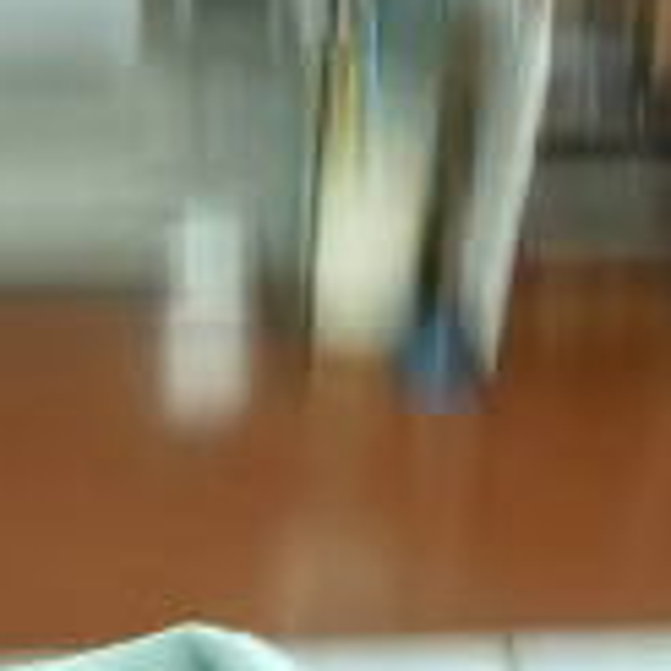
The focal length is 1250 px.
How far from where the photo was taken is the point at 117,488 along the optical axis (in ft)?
5.513

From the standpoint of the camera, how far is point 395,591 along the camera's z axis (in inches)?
61.69

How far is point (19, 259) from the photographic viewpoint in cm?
219.6

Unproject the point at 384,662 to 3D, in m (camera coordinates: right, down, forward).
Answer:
(0.059, 0.382, 1.437)

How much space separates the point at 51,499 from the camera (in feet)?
5.393

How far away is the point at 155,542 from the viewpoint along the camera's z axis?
1.591m

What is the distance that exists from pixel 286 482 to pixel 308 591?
23.2 centimetres

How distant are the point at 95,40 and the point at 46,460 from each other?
28.30 inches

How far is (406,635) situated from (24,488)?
554 mm

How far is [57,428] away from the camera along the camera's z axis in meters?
1.788

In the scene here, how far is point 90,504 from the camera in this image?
164.4 centimetres

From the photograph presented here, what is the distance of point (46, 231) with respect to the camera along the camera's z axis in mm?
2185

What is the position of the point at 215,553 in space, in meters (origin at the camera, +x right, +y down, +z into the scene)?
(-0.154, 0.280, 1.589)

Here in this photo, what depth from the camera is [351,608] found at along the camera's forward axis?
152.7cm

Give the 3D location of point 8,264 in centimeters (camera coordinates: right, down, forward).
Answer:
(-57.4, -12.5, 219.4)
